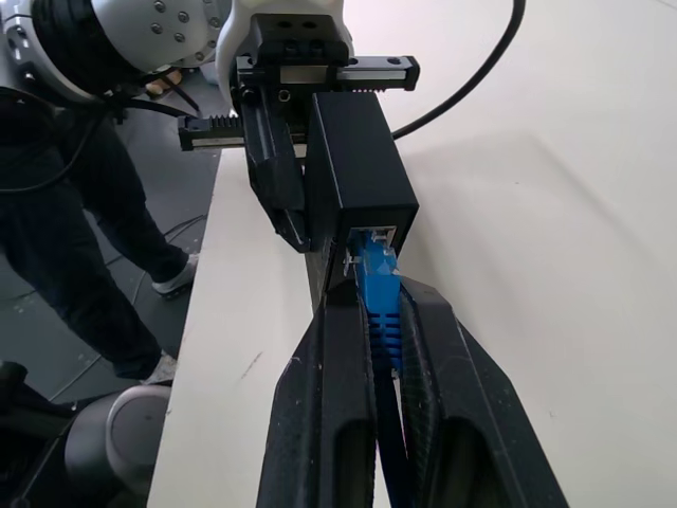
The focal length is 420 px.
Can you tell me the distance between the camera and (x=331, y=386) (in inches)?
2.41

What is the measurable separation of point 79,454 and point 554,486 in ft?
1.244

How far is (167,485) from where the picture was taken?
17.5 centimetres

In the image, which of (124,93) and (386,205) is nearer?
(386,205)

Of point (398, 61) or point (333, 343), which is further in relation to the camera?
point (398, 61)

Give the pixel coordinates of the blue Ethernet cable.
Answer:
(377,290)

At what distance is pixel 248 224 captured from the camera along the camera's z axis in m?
0.268

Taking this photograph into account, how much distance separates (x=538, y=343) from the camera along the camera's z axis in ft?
0.576

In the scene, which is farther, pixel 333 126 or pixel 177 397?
pixel 177 397

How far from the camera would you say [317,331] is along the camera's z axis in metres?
0.072

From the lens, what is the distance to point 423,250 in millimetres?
221

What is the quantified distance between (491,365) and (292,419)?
3.3 cm

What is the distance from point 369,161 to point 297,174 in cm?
3.8

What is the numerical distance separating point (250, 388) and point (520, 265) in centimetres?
14.2

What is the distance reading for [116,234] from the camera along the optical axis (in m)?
0.979

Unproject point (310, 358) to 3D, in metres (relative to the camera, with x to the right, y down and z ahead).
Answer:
(-0.004, 0.017, 0.068)

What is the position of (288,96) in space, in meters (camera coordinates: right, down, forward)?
(-0.017, -0.061, 0.162)

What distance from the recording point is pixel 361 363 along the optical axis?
65 mm
